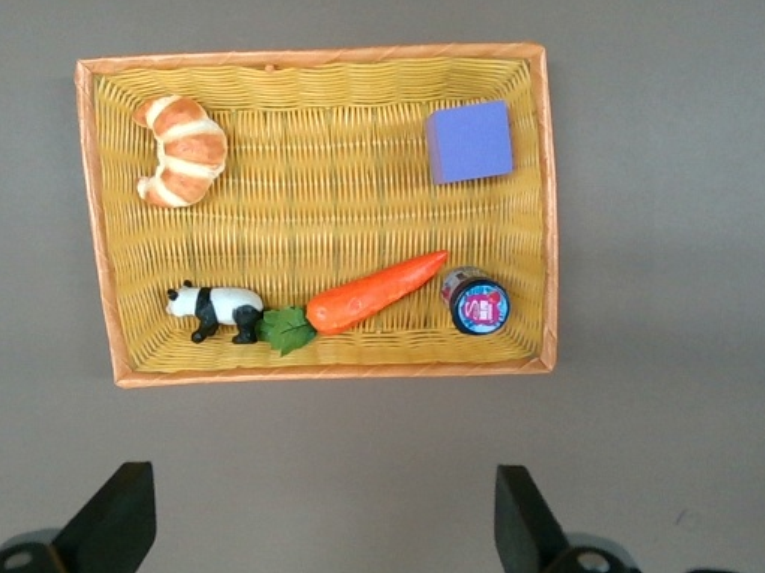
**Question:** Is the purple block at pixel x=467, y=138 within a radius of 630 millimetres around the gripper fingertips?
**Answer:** Yes

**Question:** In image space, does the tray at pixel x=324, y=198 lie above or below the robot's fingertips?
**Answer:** The tray at pixel x=324, y=198 appears above the robot's fingertips in the photo.

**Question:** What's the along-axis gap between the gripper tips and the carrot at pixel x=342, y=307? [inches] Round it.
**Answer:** The approach depth from the fingertips to the carrot at pixel x=342, y=307 is about 14 inches.

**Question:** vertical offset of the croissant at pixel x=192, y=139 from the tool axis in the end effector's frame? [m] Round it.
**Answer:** In the gripper's own frame, the vertical correction needed to align with the croissant at pixel x=192, y=139 is 0.15 metres up.

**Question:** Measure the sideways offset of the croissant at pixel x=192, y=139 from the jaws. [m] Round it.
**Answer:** Compared with the fingertips, the croissant at pixel x=192, y=139 sits off to the side by 0.13 metres to the left.

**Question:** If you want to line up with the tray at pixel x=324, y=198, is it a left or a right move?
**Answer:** For alignment with the tray at pixel x=324, y=198, the direction of travel is left.

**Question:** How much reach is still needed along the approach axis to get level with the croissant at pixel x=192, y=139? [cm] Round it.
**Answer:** Depth-wise, along the approach, the croissant at pixel x=192, y=139 lies in front of the fingers by 35 centimetres.

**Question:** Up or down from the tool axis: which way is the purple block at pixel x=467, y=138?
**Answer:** In the gripper frame, pointing straight at the purple block at pixel x=467, y=138 requires the gripper to move up.

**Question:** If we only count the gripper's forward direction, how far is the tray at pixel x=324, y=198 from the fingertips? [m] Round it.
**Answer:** Moving straight along its axis, the tool tip reaches the level of the tray at pixel x=324, y=198 after 0.40 metres.

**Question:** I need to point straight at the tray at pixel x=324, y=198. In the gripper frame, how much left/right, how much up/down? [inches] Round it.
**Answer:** The sideways and vertical offset from the gripper's axis to the tray at pixel x=324, y=198 is 1 inch to the left and 4 inches up.

